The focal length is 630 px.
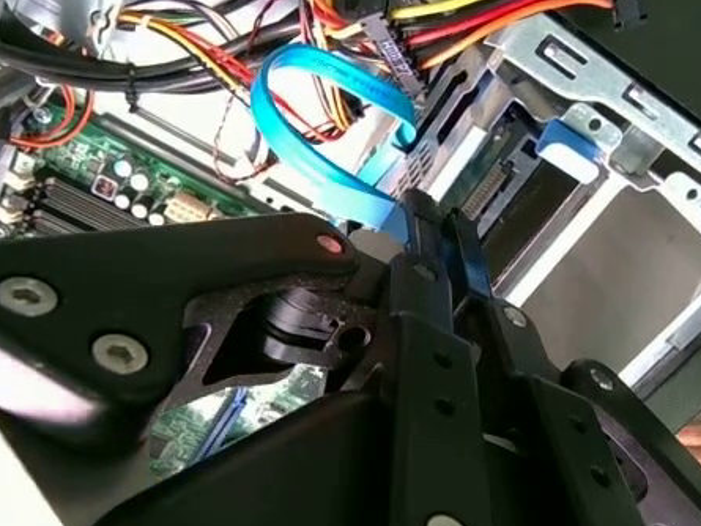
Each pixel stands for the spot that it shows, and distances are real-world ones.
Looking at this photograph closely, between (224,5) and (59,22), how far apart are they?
7.5 cm

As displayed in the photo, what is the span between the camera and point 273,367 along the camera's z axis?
11.5 cm

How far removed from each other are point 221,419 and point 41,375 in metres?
0.340

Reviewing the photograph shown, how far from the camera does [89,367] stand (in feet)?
0.229

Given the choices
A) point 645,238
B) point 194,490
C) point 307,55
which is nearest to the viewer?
point 194,490

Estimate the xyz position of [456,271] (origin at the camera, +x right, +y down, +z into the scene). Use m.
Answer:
(0.024, 0.002, 0.141)

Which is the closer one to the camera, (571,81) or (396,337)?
(396,337)

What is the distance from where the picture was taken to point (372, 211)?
151 mm

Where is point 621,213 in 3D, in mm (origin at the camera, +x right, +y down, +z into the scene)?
(116, -21, 260)

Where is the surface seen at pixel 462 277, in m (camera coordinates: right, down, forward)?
(0.025, 0.003, 0.138)

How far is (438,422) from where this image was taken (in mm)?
80

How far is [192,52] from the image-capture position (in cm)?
23.5

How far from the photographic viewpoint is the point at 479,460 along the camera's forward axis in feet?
0.252

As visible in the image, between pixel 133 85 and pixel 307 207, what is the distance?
10.9cm

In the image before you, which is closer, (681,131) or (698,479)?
(698,479)

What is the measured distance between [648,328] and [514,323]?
87 mm

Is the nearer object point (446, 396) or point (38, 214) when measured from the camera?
point (446, 396)

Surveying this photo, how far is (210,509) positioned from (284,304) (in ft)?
0.162

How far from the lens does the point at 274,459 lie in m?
0.075

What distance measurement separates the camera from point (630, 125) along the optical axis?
15.8 cm

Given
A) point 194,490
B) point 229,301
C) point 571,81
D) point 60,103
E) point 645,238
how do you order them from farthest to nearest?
point 60,103, point 645,238, point 571,81, point 229,301, point 194,490

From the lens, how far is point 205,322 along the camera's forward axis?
3.71 inches
